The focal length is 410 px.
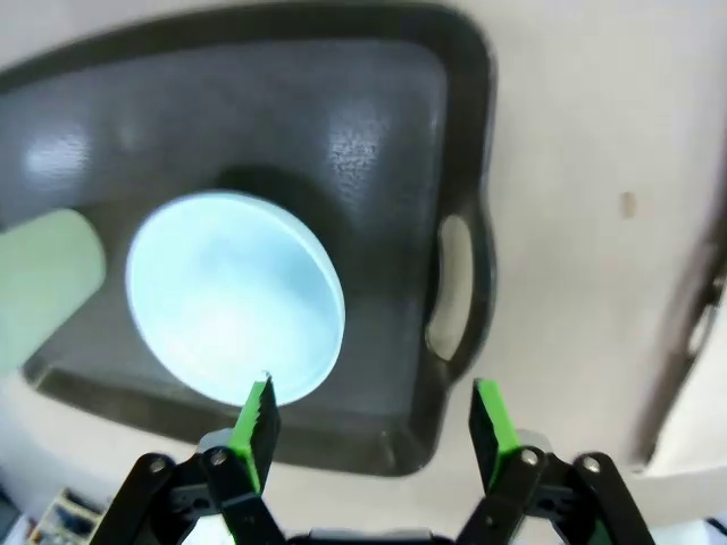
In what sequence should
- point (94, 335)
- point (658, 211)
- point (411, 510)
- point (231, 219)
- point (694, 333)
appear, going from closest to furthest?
point (231, 219) < point (658, 211) < point (694, 333) < point (94, 335) < point (411, 510)

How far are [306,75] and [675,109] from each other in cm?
20.3

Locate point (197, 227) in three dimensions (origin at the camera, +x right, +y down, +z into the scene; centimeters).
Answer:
(-7.5, -2.4, 17.3)

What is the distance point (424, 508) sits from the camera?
33.1cm

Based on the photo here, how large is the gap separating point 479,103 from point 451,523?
0.354m

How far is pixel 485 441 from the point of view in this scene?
11.7cm

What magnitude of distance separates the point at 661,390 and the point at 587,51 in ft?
0.797

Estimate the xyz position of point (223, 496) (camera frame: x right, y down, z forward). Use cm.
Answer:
(-3.3, 5.0, 8.4)

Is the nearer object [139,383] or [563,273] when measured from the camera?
[563,273]

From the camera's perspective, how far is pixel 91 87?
0.198 meters

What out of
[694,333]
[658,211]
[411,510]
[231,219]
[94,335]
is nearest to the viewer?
[231,219]

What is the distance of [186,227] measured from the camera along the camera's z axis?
17.3 centimetres

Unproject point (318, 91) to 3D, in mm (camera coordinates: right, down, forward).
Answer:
(-24, -95, 191)

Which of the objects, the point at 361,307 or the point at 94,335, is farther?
the point at 94,335

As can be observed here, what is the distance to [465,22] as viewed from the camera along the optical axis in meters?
0.147

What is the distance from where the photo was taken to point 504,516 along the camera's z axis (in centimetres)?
7.9

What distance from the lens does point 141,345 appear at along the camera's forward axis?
28.0cm

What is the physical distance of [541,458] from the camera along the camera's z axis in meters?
0.097

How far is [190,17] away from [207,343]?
16.5 centimetres

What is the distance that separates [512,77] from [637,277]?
14.1 centimetres

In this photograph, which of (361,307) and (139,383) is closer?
(361,307)

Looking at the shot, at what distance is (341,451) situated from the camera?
0.282m

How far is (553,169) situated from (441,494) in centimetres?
27.3
